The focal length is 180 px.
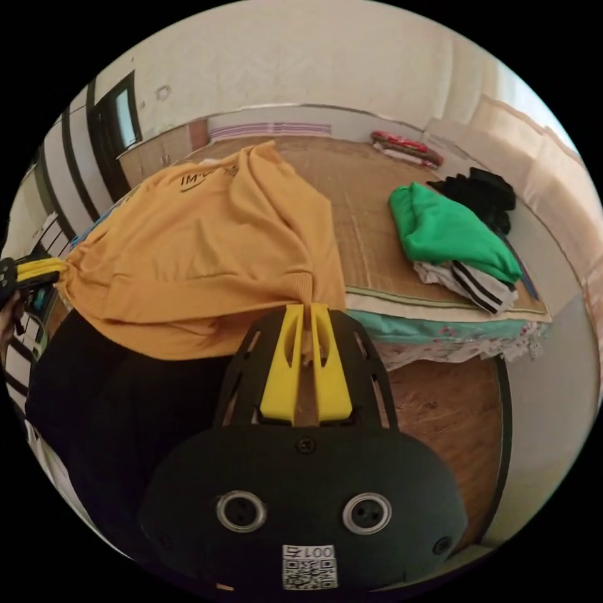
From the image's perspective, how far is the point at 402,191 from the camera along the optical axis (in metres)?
0.39

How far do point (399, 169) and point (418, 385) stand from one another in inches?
45.81

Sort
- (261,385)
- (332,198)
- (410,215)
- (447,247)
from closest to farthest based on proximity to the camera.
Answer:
1. (261,385)
2. (447,247)
3. (410,215)
4. (332,198)

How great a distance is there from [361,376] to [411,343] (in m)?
0.29

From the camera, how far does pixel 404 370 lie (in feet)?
2.31

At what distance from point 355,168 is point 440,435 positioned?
1.30 meters

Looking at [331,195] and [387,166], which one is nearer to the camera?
[331,195]

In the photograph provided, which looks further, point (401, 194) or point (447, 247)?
point (401, 194)

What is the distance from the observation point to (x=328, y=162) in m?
0.67

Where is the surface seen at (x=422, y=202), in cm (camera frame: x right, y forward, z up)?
(27.6, 31.4, 24.1)

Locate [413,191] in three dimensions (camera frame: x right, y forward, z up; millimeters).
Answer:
(286, 350, 298)

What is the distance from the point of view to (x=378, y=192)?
499 millimetres

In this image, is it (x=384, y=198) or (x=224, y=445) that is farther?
(x=384, y=198)

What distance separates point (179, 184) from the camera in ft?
1.04

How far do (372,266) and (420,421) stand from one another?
0.76m

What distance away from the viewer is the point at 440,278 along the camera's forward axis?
10.89 inches

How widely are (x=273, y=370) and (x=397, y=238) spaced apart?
40.8cm

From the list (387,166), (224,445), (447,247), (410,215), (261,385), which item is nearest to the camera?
(224,445)

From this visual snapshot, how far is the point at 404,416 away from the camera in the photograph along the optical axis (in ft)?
1.97

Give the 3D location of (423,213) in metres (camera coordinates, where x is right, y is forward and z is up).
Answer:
(0.245, 0.282, 0.190)

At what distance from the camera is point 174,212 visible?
26.2 centimetres

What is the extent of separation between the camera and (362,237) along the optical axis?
1.117 ft

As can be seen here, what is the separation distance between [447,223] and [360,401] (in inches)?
15.57
